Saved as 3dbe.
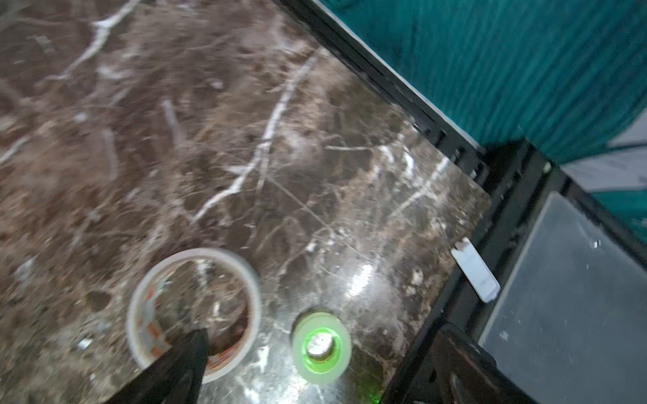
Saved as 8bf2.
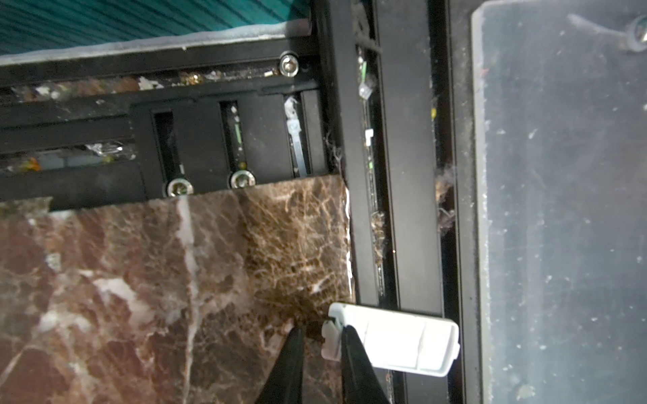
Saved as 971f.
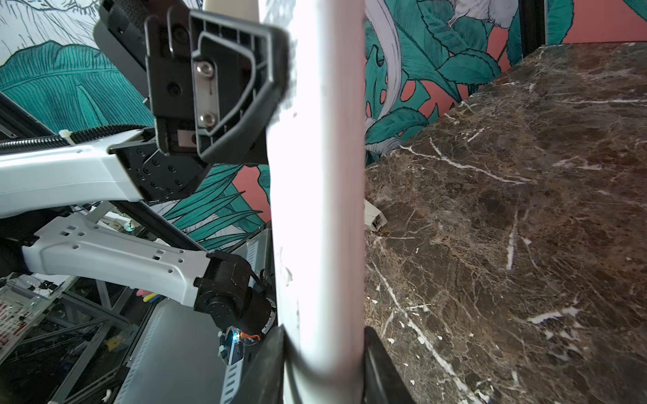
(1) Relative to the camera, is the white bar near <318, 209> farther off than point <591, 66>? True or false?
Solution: False.
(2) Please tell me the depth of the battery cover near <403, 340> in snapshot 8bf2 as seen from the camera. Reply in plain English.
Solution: It's 10.3 cm away.
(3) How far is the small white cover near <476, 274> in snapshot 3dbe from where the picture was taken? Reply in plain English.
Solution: Roughly 23.2 cm from the viewpoint.
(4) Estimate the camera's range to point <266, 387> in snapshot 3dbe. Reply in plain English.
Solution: 19.1 cm from the camera.
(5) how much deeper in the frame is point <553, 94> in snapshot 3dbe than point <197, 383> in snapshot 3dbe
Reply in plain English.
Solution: Estimated 12.7 cm.
